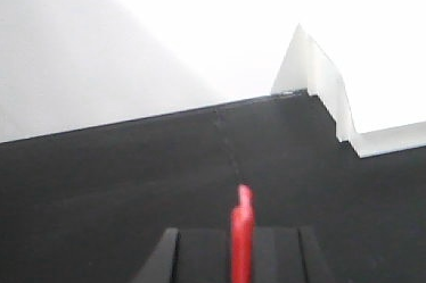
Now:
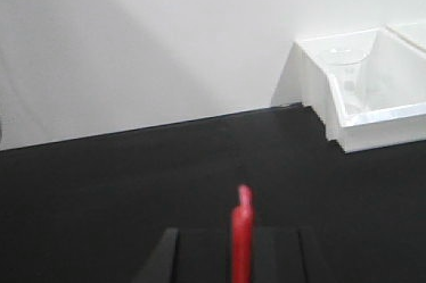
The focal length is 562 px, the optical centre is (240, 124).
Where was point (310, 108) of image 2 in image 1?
[317, 98]
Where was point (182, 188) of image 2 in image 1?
[174, 203]
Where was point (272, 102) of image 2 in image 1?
[273, 89]
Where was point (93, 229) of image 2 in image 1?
[72, 259]
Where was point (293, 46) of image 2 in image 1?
[297, 27]
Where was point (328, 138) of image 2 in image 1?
[339, 138]
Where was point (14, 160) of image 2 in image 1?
out of view
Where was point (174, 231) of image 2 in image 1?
on the gripper
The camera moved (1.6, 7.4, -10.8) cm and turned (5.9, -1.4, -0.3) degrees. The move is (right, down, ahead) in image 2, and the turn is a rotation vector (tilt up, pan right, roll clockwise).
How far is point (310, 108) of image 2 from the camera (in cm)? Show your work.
In image 1: (317, 98)
Lens distortion: small
Without the rotation = (317, 98) rotated by (-5.9, 1.4, 0.3) degrees = (331, 156)
Disparity in y = 156 - 108 = 48 px
Pixels from centre = 156 - 124 = 32 px
Depth = (focal length * move down - pixels from centre * move ahead) / disparity = (562 * 7.4 - 32 * (-10.8)) / 48 = (4158.8 - (-345.6)) / 48 = 4504.4 / 48 = 93.8 cm
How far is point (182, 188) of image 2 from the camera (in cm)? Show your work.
In image 1: (174, 203)
Lens distortion: small
Without the rotation = (174, 203) rotated by (-5.9, 1.4, 0.3) degrees = (186, 262)
Disparity in y = 262 - 188 = 74 px
Pixels from centre = 262 - 124 = 138 px
Depth = (focal length * move down - pixels from centre * move ahead) / disparity = (562 * 7.4 - 138 * (-10.8)) / 74 = (4158.8 - (-1490.4)) / 74 = 5649.2 / 74 = 76.3 cm
